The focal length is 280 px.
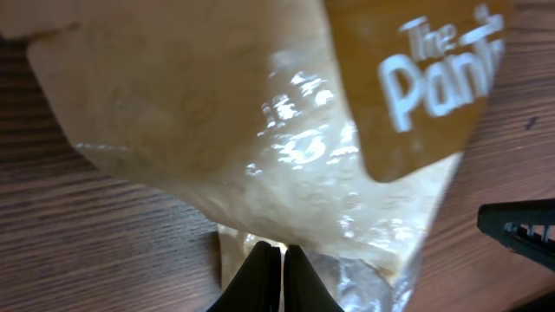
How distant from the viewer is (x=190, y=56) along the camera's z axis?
0.08 m

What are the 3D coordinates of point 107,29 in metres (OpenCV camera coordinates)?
(-0.046, -0.034, 0.075)

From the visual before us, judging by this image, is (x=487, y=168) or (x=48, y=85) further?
(x=487, y=168)

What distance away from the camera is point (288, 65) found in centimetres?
9.2

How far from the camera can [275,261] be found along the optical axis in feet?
0.27

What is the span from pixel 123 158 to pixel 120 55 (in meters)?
0.03

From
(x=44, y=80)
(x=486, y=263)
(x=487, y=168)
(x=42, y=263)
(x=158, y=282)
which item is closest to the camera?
(x=44, y=80)

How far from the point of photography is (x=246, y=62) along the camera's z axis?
0.285ft

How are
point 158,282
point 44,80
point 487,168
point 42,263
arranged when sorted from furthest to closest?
point 487,168
point 158,282
point 42,263
point 44,80

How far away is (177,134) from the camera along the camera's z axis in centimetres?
8.9

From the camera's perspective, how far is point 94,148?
87 mm

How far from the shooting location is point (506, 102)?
14.5 centimetres

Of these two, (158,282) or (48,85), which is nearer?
(48,85)

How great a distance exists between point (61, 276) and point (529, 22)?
0.726 feet

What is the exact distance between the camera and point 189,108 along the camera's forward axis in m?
0.09

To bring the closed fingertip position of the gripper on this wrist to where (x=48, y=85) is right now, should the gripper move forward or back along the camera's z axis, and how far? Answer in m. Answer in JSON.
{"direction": "back", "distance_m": 0.019}

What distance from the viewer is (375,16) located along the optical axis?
0.319 ft

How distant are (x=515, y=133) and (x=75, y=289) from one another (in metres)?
0.23

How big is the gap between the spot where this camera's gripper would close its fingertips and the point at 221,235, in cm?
3.6

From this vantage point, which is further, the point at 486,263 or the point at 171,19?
the point at 486,263

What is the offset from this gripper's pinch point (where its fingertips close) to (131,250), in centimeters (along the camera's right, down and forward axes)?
(-5.7, 0.3, 1.5)

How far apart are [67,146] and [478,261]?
28.7cm

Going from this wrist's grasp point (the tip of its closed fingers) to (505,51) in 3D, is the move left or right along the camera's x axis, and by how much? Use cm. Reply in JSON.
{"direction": "right", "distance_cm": 10.5}

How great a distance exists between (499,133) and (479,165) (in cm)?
2.0

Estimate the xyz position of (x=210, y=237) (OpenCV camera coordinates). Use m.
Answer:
(-0.029, 0.035, 0.121)

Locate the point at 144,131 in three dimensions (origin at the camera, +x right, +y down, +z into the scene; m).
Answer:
(-0.042, -0.008, 0.087)

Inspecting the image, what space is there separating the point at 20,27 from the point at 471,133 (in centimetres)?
18.4
